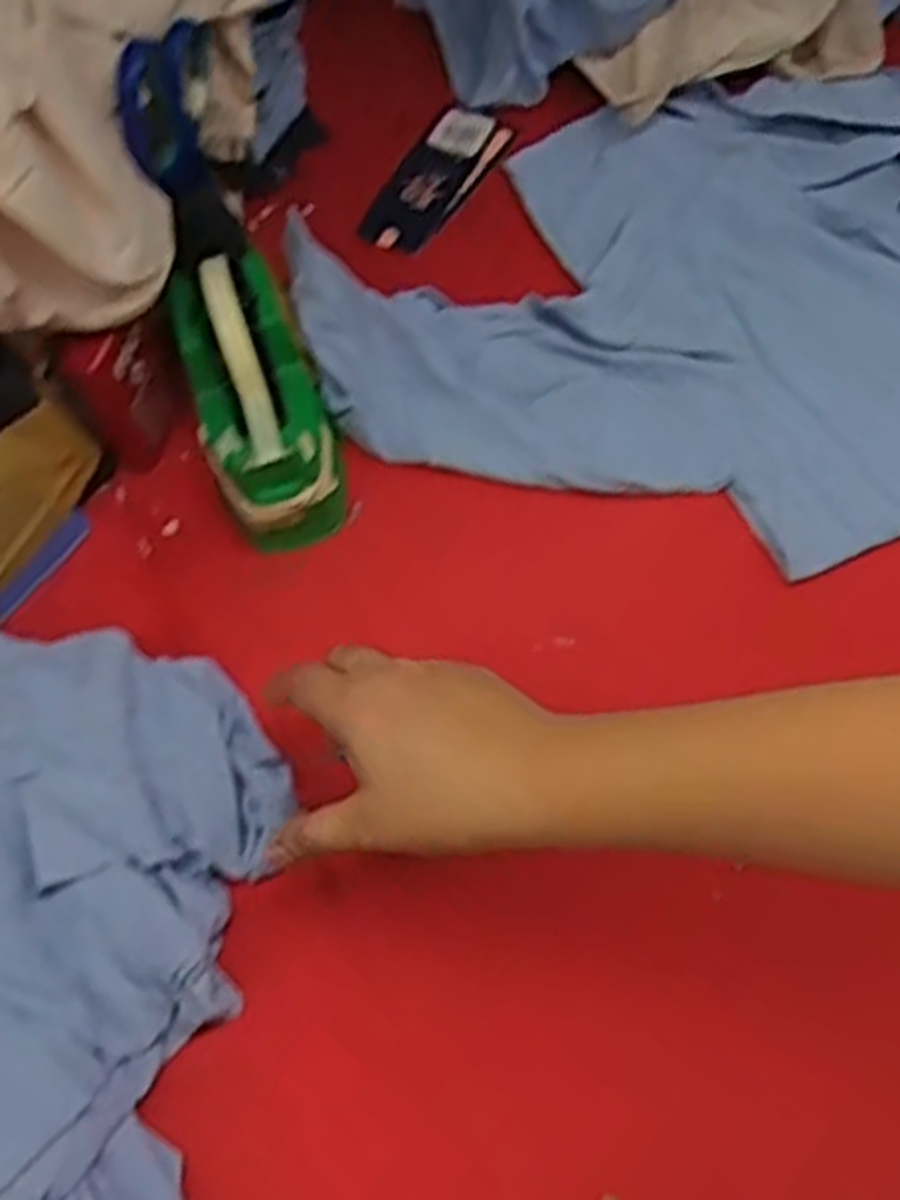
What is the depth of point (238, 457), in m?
0.596
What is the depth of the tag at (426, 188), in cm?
75.2
